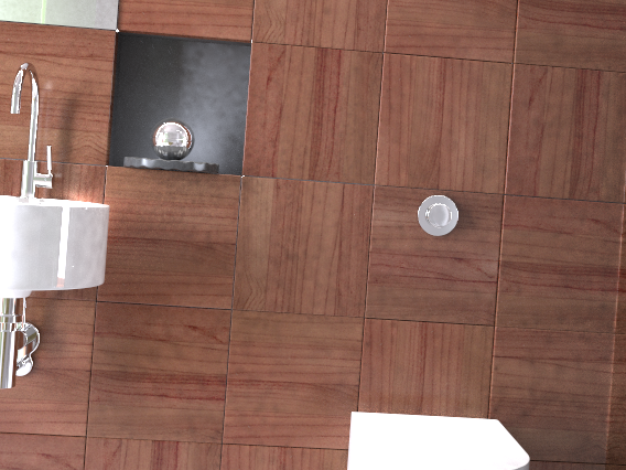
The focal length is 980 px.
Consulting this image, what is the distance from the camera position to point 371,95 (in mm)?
2322

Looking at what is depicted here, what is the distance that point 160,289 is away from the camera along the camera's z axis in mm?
2326

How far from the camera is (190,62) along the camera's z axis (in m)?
2.41

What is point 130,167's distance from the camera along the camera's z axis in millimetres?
2422

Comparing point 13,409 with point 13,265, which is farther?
point 13,409

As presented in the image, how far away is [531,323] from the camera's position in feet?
7.74

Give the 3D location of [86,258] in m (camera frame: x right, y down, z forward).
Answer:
(-0.46, 0.05, 2.02)

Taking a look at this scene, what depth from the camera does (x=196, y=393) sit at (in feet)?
7.69

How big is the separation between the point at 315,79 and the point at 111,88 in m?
0.48

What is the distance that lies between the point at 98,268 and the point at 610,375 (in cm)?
124

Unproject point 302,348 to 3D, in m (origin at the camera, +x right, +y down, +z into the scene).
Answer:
(-0.02, 0.27, 2.35)

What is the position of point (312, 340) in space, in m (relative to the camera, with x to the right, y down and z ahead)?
(0.00, 0.25, 2.35)

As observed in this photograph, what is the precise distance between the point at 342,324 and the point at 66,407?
2.20 feet

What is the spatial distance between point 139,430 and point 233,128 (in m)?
0.76

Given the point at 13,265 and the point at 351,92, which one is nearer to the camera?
the point at 13,265

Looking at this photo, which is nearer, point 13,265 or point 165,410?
point 13,265

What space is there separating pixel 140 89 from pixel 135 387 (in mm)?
719

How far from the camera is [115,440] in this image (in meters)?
2.34

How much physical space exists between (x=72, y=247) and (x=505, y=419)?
3.62ft

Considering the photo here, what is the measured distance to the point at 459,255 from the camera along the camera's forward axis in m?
2.35

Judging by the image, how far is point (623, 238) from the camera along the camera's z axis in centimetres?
234
